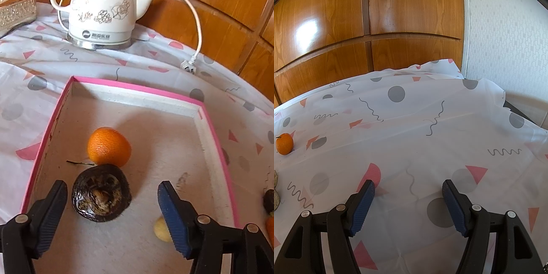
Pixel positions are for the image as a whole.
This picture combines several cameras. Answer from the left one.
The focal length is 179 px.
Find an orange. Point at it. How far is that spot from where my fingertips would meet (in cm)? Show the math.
Where the fingertips would meet: pixel (111, 182), depth ≈ 13.1 cm
Orange: pixel (109, 147), depth ≈ 14.5 cm
Forward = object depth - fingertip depth = 14.5 - 13.1 = 1.4 cm
Right of the fingertips ≈ -0.2 cm
Down from the fingertips ≈ -2.5 cm
Straight-line distance = sqrt(forward^2 + right^2 + down^2) = sqrt(1.4^2 + (-0.2)^2 + (-2.5)^2) = 2.9 cm
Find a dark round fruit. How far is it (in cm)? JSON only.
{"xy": [101, 197], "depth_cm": 12.2}
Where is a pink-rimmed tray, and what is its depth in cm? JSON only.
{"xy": [44, 149], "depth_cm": 14.7}
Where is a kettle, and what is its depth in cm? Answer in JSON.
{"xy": [102, 18], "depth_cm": 28.0}
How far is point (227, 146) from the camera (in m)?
0.23
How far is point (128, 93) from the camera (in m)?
0.23
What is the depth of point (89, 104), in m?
0.22
